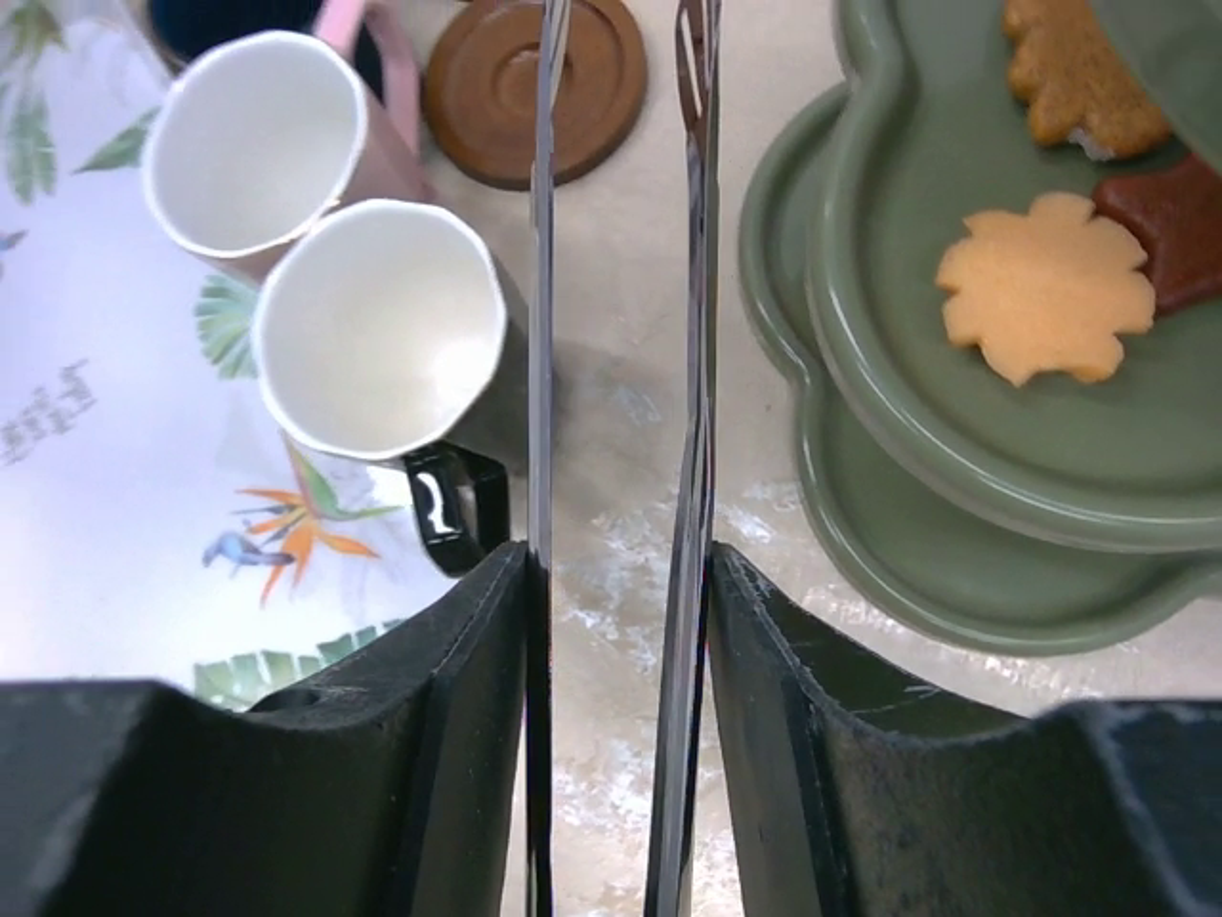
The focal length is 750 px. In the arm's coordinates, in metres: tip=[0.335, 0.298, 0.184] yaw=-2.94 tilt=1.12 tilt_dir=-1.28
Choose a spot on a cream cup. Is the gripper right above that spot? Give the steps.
Cream cup: at (384, 335)
Spot straight below the gripper: (697, 608)
Offset right in the picture ~ -0.093 m
Offset up in the picture ~ 0.085 m
Picture right, in the arm's axes = (cos(yaw), sin(yaw)) = (cos(-2.94), sin(-2.94)) = (-0.980, -0.200)
Picture up, in the arm's axes = (-sin(yaw), cos(yaw)) = (0.200, -0.980)
Move = offset right * picture right + offset up * picture up = -0.093 * (-0.980, -0.200) + 0.085 * (0.200, -0.980) = (0.108, -0.065) m
New position = tip + move = (0.335, 0.298) + (0.108, -0.065) = (0.443, 0.233) m
Length of the move = sqrt(0.108**2 + (-0.065)**2) = 0.126 m
Lined up (within 0.02 m)? 0.126 >= 0.02, so no
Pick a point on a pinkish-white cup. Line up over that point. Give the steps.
Pinkish-white cup: at (251, 144)
Spot straight below the gripper: (697, 608)
Offset right in the picture ~ -0.150 m
Offset up in the picture ~ 0.162 m
Picture right, in the arm's axes = (cos(yaw), sin(yaw)) = (cos(-2.94), sin(-2.94)) = (-0.980, -0.200)
Picture up, in the arm's axes = (-sin(yaw), cos(yaw)) = (0.200, -0.980)
Move = offset right * picture right + offset up * picture up = -0.150 * (-0.980, -0.200) + 0.162 * (0.200, -0.980) = (0.179, -0.129) m
New position = tip + move = (0.335, 0.298) + (0.179, -0.129) = (0.514, 0.169) m
Length of the move = sqrt(0.179**2 + (-0.129)**2) = 0.221 m
Lined up before moving (within 0.02 m)? 0.221 >= 0.02, so no
